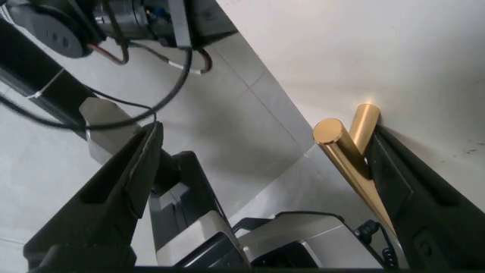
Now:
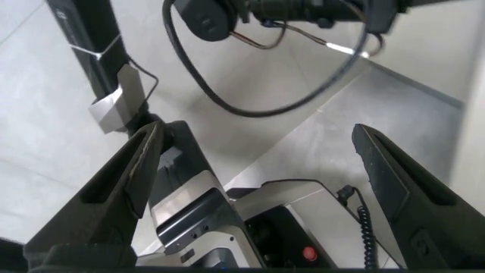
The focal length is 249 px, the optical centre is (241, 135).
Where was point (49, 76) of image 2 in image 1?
[25, 146]
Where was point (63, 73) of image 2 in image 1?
[37, 142]
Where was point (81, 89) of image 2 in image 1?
[57, 153]
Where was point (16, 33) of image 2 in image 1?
out of view
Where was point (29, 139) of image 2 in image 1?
[16, 199]
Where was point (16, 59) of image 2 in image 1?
out of view
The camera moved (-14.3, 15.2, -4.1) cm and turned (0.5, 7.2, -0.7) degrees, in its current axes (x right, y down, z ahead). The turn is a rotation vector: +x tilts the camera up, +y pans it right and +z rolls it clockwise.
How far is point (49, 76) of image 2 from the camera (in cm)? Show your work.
In image 1: (25, 146)
Lens distortion: small
With the camera's turn undone = (25, 146) rotated by (-0.5, -7.2, 0.7) degrees = (-37, 147)
Shift in x = -37 - 49 = -86 px
Pixels from centre = -37 - 241 = -278 px
Depth = (focal length * move right - pixels from centre * move ahead) / shift = (249 * (-14.3) - (-278) * (-4.1)) / (-86) = (-3560.7 - 1139.8) / (-86) = -4700.5 / (-86) = 54.7 cm
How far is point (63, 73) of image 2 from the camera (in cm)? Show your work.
In image 1: (37, 142)
Lens distortion: small
With the camera's turn undone = (37, 142) rotated by (-0.5, -7.2, 0.7) degrees = (-22, 142)
Shift in x = -22 - 63 = -85 px
Pixels from centre = -22 - 241 = -263 px
Depth = (focal length * move right - pixels from centre * move ahead) / shift = (249 * (-14.3) - (-263) * (-4.1)) / (-85) = (-3560.7 - 1078.3) / (-85) = -4639 / (-85) = 54.6 cm
